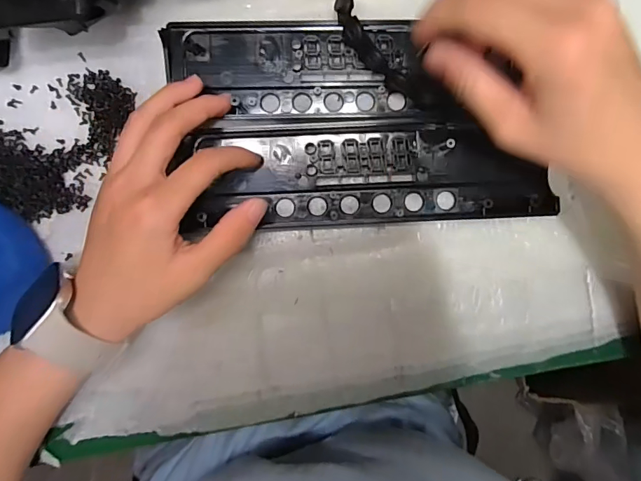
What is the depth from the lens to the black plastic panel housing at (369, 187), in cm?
30.0
